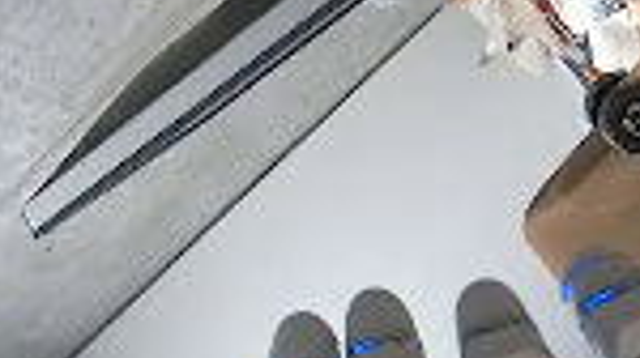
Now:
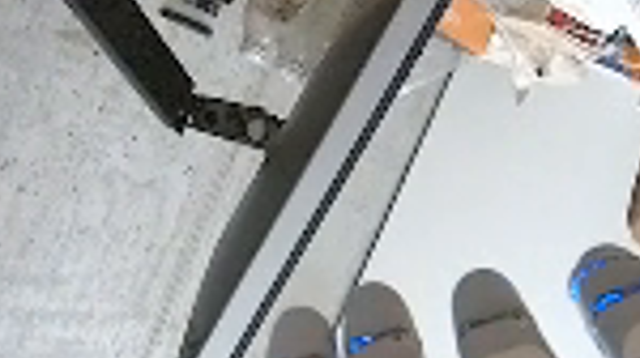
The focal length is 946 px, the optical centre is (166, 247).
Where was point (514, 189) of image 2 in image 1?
[444, 144]
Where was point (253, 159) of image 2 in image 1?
[216, 0]
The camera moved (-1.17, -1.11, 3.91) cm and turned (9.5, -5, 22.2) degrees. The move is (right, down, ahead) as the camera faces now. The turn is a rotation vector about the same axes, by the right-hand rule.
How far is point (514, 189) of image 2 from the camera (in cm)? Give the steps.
Same point in image 1: (444, 144)
Lens distortion: small, but non-square pixels can throw off triangulation
Estimated depth: about 219.4 cm
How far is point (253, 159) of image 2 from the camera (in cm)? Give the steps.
Same point in image 1: (216, 0)
Lens distortion: small, but non-square pixels can throw off triangulation
Estimated depth: about 184.6 cm
